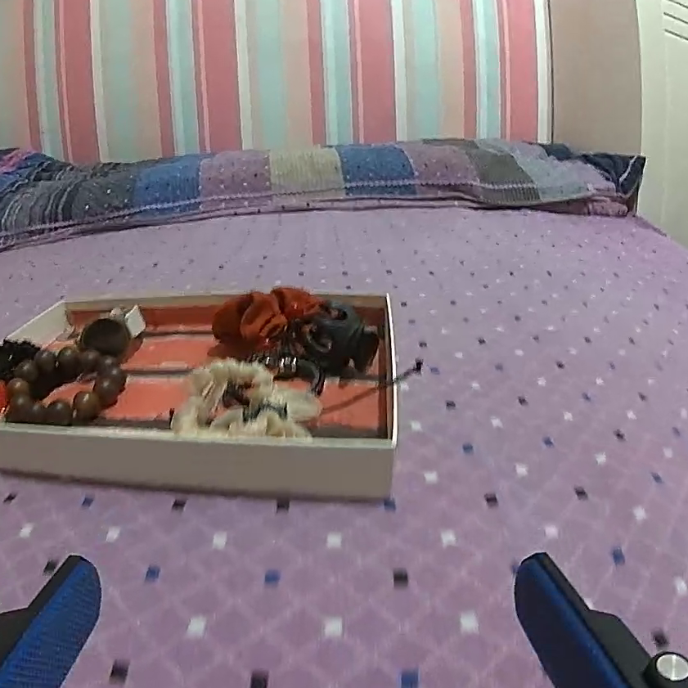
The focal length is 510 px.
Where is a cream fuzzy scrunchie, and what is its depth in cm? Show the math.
Pixel: (277, 409)
Edge pixels: (189, 397), (318, 400)
Apparent size = √((318 − 189)² + (400 − 397)²) = 129 px
Actual size ≈ 8.3 cm
Depth = focal length × actual size / apparent size = 510 × 8.3 / 129 = 32.8 cm
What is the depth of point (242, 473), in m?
0.25
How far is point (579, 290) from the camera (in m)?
0.53
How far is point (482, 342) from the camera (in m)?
0.42
